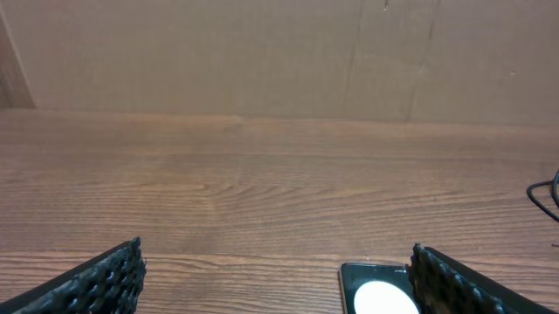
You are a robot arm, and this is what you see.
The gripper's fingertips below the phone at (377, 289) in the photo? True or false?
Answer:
false
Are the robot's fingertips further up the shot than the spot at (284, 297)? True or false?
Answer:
true
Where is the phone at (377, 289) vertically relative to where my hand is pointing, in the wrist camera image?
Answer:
down 157 mm
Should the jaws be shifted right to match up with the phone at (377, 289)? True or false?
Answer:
true
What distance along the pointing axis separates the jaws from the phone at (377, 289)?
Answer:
114 mm
